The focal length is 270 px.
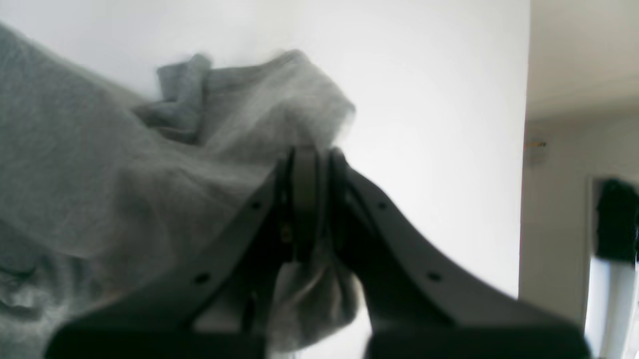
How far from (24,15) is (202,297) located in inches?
10.10

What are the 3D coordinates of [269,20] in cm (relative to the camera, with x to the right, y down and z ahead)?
(-4.8, -15.3, 26.1)

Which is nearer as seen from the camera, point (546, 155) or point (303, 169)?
point (303, 169)

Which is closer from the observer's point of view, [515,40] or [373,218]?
[373,218]

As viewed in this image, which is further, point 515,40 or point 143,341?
point 515,40

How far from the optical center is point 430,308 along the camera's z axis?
0.173ft

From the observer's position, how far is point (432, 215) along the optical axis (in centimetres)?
33.0

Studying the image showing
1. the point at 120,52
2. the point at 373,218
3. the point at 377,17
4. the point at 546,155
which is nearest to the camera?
the point at 373,218

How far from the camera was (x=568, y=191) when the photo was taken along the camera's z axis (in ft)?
4.61

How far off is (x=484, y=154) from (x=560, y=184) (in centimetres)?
146.0

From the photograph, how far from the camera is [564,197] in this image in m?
1.42

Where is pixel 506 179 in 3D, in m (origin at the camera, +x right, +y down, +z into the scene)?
(0.276, -0.001, 0.402)

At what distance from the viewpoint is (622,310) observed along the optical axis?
141.7cm

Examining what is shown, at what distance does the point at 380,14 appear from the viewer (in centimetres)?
31.7

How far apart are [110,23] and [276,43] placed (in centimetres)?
13.0

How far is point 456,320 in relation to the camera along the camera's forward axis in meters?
0.05

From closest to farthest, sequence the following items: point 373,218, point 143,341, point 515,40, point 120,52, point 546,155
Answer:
1. point 143,341
2. point 373,218
3. point 120,52
4. point 515,40
5. point 546,155

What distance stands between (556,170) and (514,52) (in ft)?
4.45

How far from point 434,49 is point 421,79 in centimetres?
5.0

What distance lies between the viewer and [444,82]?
0.35 m

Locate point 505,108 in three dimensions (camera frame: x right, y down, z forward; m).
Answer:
(0.281, -0.108, 0.411)

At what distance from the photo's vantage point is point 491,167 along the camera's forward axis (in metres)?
0.39

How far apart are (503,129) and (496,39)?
5.44 inches
